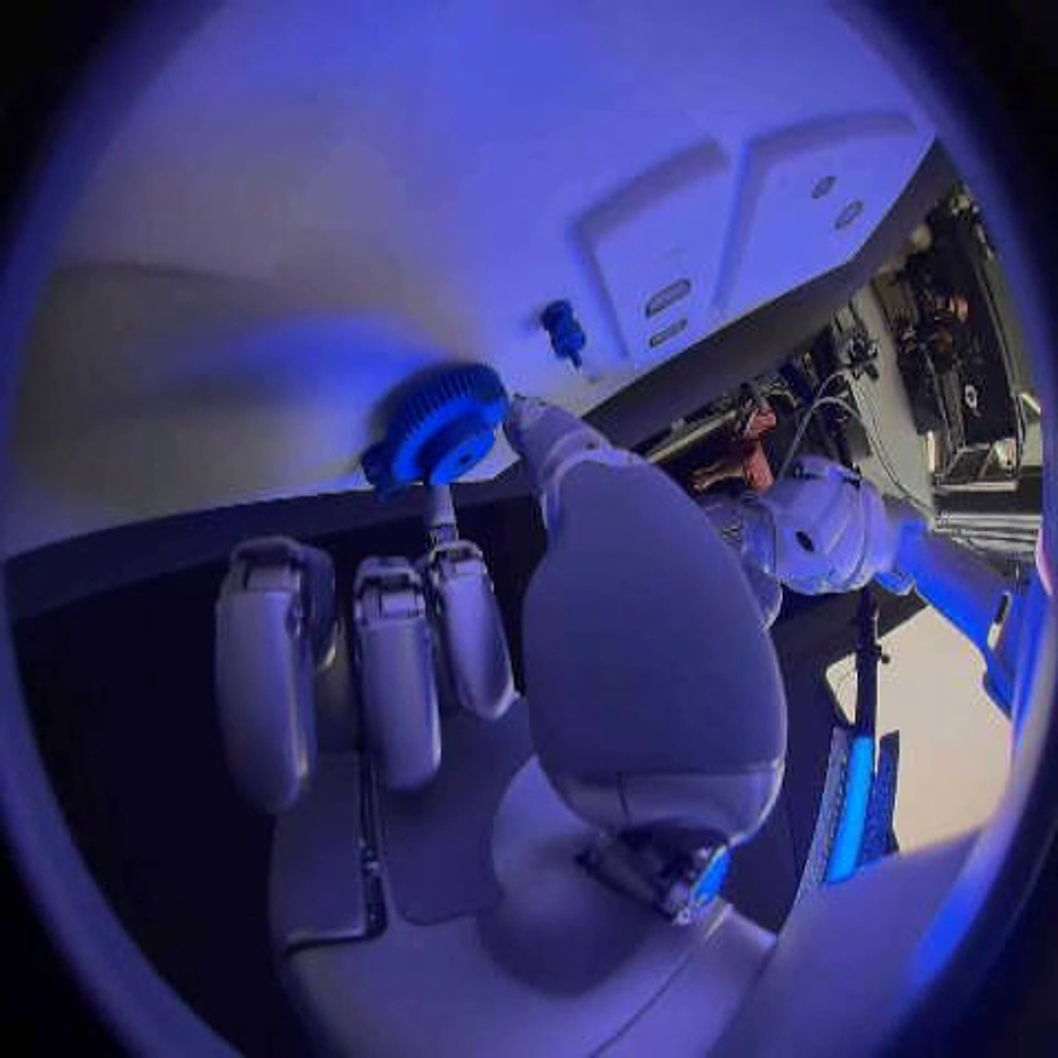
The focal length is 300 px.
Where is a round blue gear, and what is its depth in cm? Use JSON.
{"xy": [446, 428], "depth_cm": 11.8}
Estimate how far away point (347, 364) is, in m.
0.08
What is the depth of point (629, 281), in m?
0.09
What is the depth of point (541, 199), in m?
0.06
